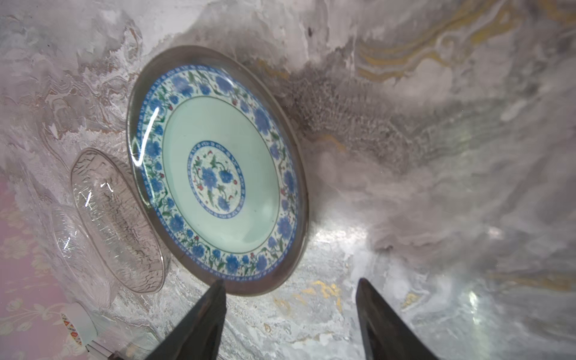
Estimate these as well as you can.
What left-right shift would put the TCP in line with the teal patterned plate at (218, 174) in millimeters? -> Left 50 mm.
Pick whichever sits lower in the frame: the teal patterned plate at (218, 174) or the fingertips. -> The fingertips.
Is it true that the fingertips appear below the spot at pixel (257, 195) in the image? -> Yes.
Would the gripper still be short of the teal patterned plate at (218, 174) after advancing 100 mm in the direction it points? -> No.
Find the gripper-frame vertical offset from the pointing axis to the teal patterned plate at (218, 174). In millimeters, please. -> Up 26 mm.
